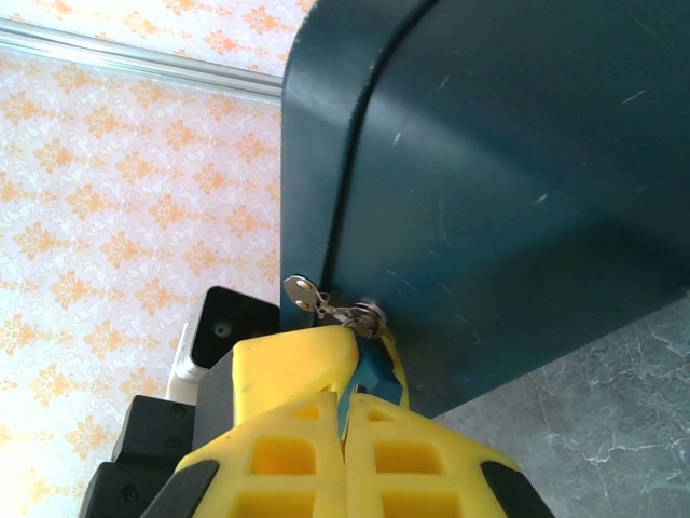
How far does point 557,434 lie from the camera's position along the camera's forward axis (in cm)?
19.7

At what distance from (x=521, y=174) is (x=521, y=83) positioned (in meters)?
0.01

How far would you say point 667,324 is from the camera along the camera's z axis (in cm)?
15.3

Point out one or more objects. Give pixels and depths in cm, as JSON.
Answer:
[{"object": "small silver key", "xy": [303, 295], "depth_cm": 13.5}, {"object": "padlock", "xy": [376, 371], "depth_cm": 10.6}]

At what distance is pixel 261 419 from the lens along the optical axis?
7.7 cm

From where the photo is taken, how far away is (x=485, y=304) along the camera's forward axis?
8.8 cm

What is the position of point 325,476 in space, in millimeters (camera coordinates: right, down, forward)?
(-3, 32, 60)

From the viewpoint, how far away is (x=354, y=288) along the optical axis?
0.383ft

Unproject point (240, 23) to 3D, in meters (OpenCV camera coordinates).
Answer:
(-0.169, -0.363, 0.654)

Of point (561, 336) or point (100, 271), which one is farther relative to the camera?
point (100, 271)

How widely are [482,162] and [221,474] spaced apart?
60mm

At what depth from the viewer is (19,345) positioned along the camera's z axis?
0.62 m

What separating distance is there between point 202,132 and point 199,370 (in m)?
0.66

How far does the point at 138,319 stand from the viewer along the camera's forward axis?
0.67 meters

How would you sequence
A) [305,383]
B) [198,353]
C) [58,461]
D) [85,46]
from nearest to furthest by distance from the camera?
[305,383] < [198,353] < [58,461] < [85,46]

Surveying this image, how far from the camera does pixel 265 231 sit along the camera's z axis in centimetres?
74.8

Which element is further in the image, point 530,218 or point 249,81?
point 249,81

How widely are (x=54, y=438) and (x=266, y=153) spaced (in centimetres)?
55.8
